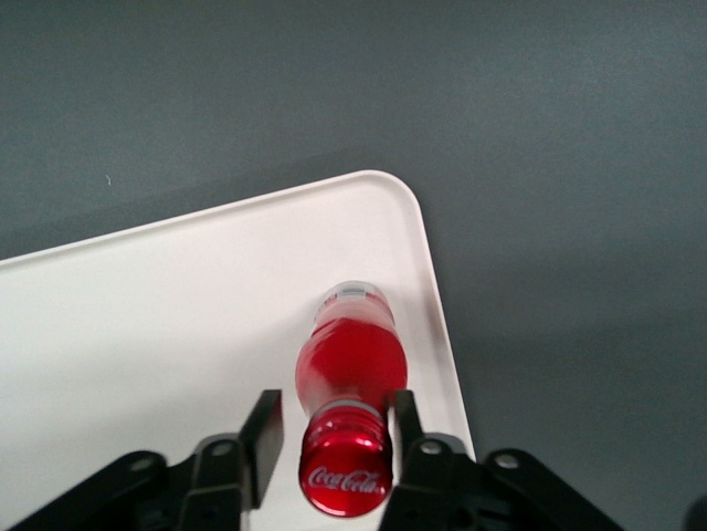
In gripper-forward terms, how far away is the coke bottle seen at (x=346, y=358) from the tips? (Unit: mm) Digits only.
13
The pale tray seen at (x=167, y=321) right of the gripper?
no
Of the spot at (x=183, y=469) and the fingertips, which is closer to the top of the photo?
the fingertips
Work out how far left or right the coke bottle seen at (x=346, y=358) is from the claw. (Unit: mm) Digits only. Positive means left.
-5
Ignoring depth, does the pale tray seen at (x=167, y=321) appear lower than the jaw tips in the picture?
no
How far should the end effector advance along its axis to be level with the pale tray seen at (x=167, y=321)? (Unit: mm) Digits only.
145
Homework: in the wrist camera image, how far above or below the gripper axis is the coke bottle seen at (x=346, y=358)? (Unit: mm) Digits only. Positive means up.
16
